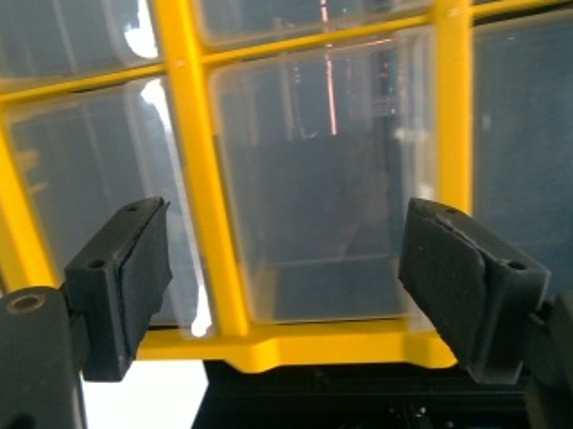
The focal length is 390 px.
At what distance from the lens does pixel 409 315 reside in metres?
0.167

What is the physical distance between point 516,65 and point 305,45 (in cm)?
7.7

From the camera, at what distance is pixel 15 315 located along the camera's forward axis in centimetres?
6.0

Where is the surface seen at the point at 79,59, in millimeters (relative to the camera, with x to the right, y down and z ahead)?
(-82, -61, 147)

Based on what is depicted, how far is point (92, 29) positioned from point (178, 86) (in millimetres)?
40

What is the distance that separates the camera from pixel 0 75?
152 mm

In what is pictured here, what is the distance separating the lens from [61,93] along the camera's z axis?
15.2 cm

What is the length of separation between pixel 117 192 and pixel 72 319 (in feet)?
0.354

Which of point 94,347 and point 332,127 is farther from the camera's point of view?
point 332,127

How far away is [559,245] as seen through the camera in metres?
0.175

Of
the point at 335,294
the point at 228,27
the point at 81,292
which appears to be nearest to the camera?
the point at 81,292

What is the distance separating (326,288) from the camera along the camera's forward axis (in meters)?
0.172

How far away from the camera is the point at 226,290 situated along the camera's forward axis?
0.171m

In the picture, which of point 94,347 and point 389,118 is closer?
point 94,347

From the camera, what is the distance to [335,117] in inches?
5.94

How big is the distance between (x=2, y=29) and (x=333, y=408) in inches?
48.86

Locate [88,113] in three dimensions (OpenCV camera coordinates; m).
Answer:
(-0.082, -0.042, 0.153)

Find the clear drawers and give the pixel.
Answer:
(332, 195)
